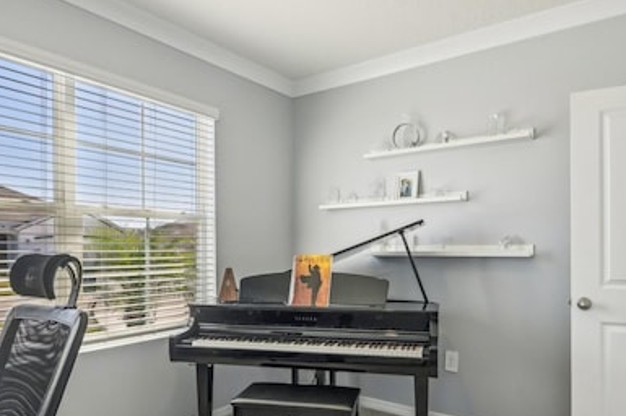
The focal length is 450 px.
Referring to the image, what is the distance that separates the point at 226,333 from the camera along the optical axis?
2.50 meters

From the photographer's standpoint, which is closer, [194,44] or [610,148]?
[610,148]

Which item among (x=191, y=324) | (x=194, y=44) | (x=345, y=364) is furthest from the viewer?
(x=194, y=44)

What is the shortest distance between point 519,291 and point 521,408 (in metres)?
0.71

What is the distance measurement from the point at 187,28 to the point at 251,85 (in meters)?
0.64

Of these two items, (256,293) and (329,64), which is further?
(329,64)

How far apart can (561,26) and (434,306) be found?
1753 millimetres

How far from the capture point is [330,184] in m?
3.56

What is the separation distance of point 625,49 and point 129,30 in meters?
2.74

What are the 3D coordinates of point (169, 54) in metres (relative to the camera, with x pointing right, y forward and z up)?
(-0.87, 2.96, 0.93)

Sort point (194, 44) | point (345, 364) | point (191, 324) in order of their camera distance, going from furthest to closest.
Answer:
point (194, 44), point (191, 324), point (345, 364)

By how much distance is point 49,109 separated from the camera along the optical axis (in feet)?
8.02

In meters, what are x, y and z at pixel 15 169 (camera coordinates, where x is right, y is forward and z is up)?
(-1.41, 2.29, 0.17)

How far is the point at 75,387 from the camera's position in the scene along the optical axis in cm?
235

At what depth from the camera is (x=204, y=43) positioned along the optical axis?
310 centimetres

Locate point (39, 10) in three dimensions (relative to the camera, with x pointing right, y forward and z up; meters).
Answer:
(-1.32, 2.40, 0.94)

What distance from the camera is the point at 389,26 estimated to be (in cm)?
285

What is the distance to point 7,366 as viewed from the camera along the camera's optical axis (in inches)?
61.1

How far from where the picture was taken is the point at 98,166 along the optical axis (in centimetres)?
263

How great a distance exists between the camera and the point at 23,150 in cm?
233

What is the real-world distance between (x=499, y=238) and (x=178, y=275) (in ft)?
6.75

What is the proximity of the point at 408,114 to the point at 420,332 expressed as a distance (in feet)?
5.19

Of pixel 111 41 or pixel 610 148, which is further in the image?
pixel 111 41
